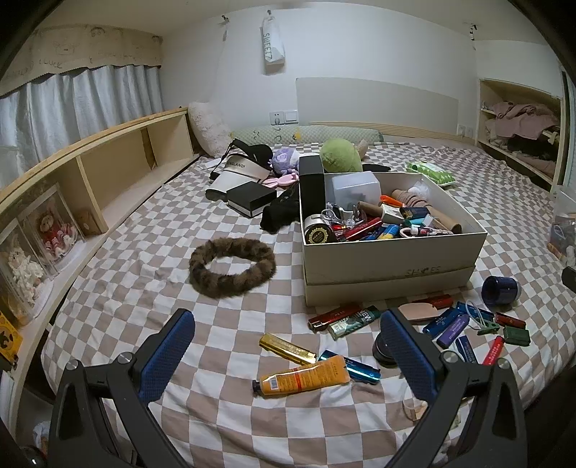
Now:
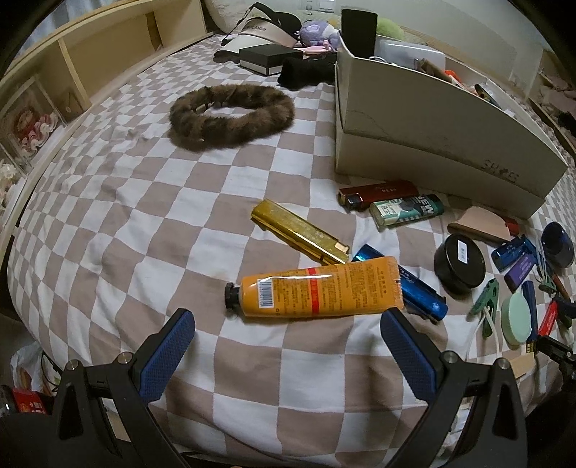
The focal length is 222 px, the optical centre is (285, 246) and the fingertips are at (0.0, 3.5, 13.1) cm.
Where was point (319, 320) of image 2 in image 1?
[302, 392]
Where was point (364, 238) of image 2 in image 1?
[325, 346]
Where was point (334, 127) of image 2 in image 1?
[302, 271]
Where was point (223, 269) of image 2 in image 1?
[248, 373]
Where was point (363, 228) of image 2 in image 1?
[324, 340]
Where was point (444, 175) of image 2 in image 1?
[378, 291]
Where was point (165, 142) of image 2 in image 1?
[189, 288]
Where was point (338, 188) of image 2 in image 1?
[308, 318]
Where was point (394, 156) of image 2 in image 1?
[341, 291]
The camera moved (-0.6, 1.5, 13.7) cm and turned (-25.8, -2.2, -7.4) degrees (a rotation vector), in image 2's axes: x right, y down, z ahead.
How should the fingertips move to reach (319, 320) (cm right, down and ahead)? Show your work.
In image 1: (302, 392)
Lens distortion: too large to triangulate
Estimated depth: about 12.7 cm
Right of the camera: about 2.0 cm
Down from the camera: about 4.4 cm
Offset = (right, down, depth) - fingertips = (2.0, 4.4, 12.7) - (0.0, 3.5, 13.1) = (2.0, 0.9, -0.4) cm
Between the fingers? maybe
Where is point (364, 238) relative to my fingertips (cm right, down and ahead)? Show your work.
In image 1: (325, 346)
Lens distortion: small
With the camera's turn undone = (325, 346) rotated by (25.8, 2.2, 7.4) degrees = (324, 245)
Disparity in x = 324 - 364 = -40 px
Pixels from centre = 324 - 285 = 39 px
Depth = (focal length * move right - pixels from centre * move ahead) / disparity = (222 * (-0.6) - 39 * 13.7) / (-40) = (-133.2 - 534.3) / (-40) = -667.5 / (-40) = 16.7 cm
Right of the camera: about 6.2 cm
Down from the camera: about -0.7 cm
Offset = (right, down, depth) - fingertips = (6.2, -0.7, 16.7) - (0.0, 3.5, 13.1) = (6.2, -4.2, 3.6) cm
Between the fingers? no
